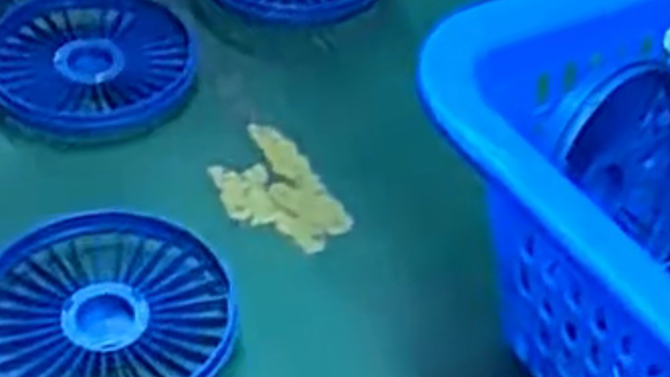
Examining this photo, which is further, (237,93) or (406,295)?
(237,93)

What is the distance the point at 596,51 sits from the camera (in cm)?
38.4

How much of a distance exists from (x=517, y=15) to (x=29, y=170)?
0.670 ft

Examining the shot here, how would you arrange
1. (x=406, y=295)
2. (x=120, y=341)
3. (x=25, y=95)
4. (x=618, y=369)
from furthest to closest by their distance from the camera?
(x=25, y=95)
(x=406, y=295)
(x=120, y=341)
(x=618, y=369)

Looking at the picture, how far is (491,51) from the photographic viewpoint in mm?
357

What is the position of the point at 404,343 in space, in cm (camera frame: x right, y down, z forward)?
(2.4, 5.4, 41.5)

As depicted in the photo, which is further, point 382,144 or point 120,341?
point 382,144

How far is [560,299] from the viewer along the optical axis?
0.354m

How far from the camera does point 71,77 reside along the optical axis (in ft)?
1.608

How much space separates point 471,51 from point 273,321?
0.124 metres

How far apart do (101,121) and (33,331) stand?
10.8 centimetres

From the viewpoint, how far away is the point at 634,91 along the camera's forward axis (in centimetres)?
39.0

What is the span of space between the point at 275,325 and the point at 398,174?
11.1cm

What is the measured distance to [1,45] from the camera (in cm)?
50.3

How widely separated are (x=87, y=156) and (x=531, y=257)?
193 millimetres

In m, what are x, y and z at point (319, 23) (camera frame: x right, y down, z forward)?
(-0.007, -0.073, 0.526)

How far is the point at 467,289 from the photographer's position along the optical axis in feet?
1.431

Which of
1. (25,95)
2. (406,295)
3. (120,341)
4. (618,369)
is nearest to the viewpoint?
(618,369)

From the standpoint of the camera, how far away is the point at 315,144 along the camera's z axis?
0.508 m

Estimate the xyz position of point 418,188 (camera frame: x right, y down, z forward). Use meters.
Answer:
(0.034, 0.000, 0.487)

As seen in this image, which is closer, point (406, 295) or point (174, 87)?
point (406, 295)

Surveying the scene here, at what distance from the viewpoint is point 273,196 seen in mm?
461

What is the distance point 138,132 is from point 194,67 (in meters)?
0.041
